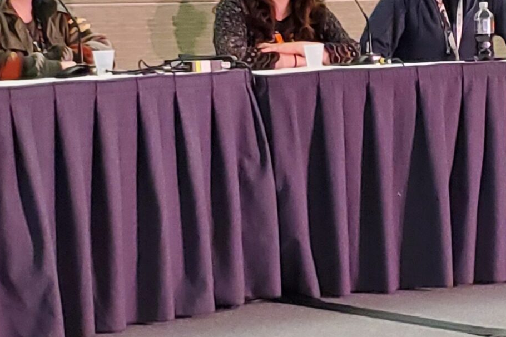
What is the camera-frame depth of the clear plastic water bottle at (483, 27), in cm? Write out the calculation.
Edges: (484, 1), (484, 60)
True size across the line of sight ~ 14.7 cm
Apparent size = 60 - 1 = 59 px
Focal length ~ 1480 px
Depth = focal length * true size / apparent size = 1480 * 14.7 / 59 = 368.7 cm
